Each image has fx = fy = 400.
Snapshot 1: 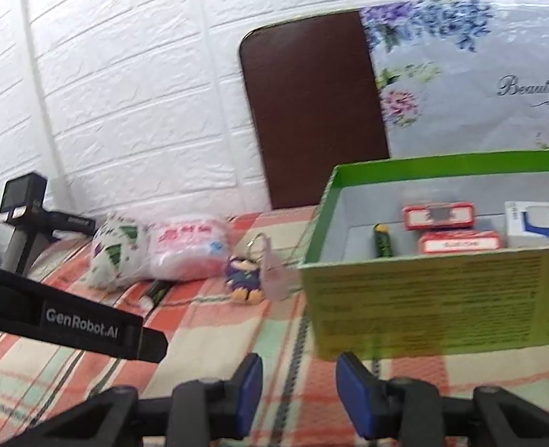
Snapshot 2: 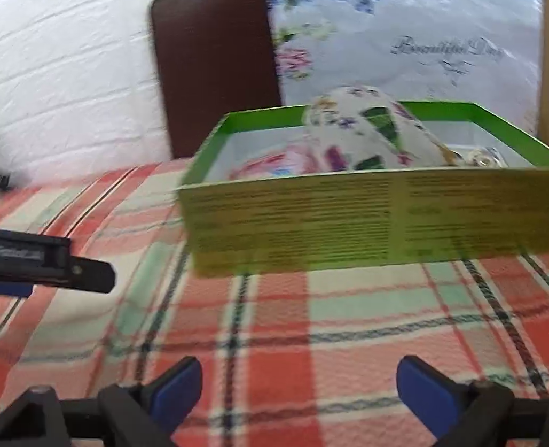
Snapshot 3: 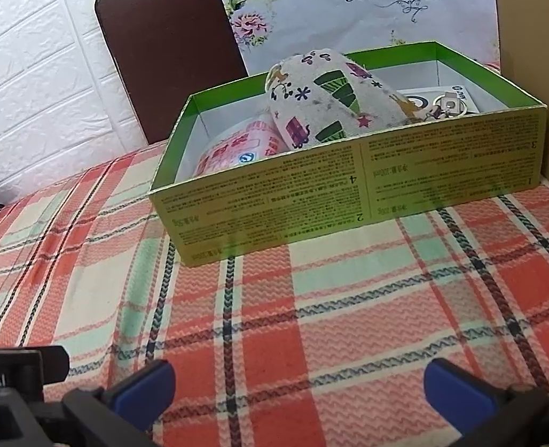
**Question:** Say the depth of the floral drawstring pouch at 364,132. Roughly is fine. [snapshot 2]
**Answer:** Maybe 263 mm.

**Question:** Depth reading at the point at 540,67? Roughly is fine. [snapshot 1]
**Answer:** I'd say 393 mm.

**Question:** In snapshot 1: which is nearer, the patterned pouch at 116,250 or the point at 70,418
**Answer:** Going with the point at 70,418.

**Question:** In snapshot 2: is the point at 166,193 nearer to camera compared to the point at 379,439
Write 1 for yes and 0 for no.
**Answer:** 0

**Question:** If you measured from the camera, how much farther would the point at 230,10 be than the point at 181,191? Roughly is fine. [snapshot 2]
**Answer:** It's 234 mm farther away.

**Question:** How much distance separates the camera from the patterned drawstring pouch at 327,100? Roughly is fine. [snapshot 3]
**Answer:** Somewhere near 263 mm.

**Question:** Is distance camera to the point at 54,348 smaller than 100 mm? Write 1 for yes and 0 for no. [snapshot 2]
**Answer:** 0

